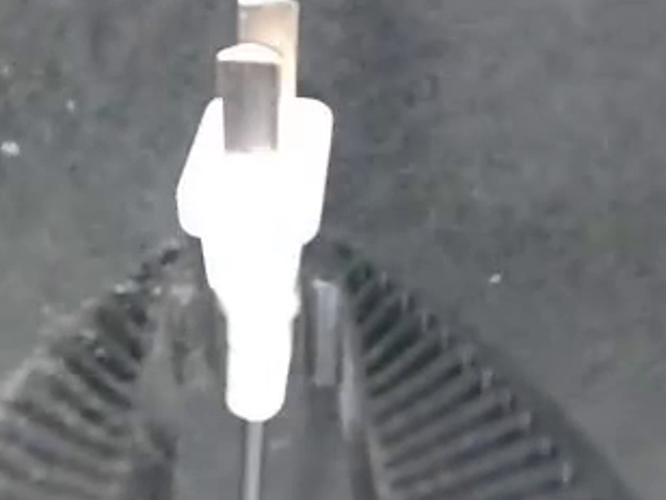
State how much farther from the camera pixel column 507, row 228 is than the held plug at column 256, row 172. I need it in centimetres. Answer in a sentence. Taking the held plug at column 256, row 172 as the reference, pixel column 507, row 228 is farther away by 3.2 cm.
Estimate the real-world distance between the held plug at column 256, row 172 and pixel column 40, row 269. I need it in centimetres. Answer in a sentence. Pixel column 40, row 269 lies at a distance from the held plug at column 256, row 172 of about 4.5 cm.
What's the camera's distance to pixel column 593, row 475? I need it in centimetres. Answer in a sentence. Pixel column 593, row 475 is at a depth of 9.0 cm.
